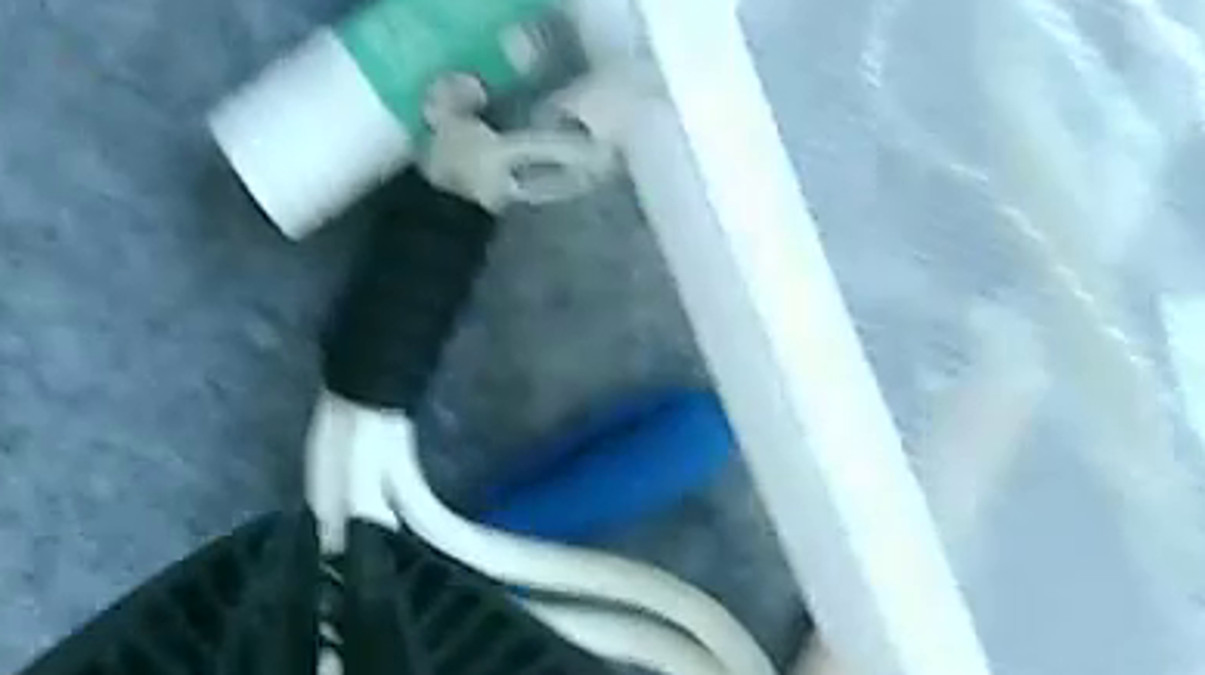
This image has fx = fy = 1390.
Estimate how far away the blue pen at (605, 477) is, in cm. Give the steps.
Actual size ≈ 1.8 cm
Edges: (577, 421), (631, 529)
Size in pixels = √((631 − 577)² + (529 − 421)²) = 121 px
Distance from the camera = focal length × actual size ÷ size in pixels = 1390 × 1.8 ÷ 121 = 20.7 cm
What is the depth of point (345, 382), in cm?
20.1
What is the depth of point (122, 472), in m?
0.21
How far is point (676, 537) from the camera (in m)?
0.21
